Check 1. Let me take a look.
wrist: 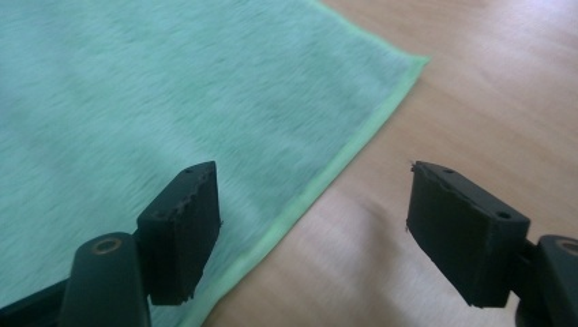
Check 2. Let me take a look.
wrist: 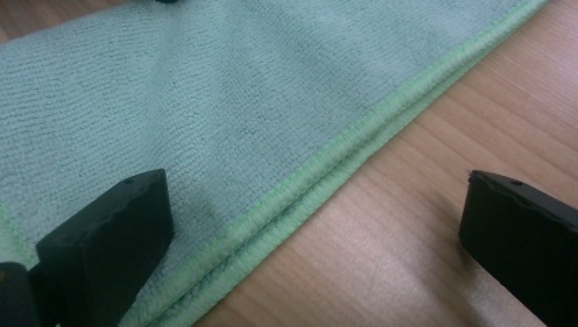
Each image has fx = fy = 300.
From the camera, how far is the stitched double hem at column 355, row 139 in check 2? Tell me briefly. 0.105 meters or so.
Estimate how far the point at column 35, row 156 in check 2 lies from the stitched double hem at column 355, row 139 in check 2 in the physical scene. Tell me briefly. Approximately 0.104 meters.
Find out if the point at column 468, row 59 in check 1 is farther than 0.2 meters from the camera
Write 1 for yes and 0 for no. 0
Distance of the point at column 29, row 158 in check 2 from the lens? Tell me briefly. It's 0.092 meters away.
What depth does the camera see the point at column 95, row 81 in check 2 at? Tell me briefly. 0.104 meters from the camera.
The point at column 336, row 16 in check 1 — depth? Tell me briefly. Roughly 0.167 meters.
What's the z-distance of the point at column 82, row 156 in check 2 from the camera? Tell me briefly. 0.094 meters or so.
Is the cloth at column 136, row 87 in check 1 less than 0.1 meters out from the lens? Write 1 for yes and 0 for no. 0
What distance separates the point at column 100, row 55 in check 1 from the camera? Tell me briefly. Around 0.154 meters.
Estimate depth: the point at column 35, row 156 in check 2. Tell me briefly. It's 0.092 meters away.
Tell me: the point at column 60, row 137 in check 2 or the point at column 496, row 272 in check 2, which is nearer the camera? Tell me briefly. It looks like the point at column 496, row 272 in check 2 is nearer.
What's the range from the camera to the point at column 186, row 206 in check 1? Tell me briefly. Estimated at 0.070 meters.
